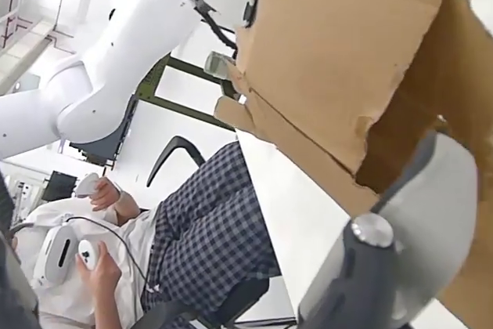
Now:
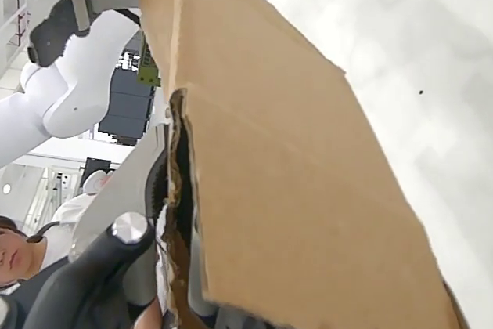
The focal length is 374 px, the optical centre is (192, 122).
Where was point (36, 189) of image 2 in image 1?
out of view
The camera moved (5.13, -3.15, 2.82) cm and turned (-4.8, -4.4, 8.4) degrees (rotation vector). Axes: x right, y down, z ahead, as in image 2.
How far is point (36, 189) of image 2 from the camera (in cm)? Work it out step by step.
Match in image 1: out of view, so can't triangulate
Depth: about 489.4 cm
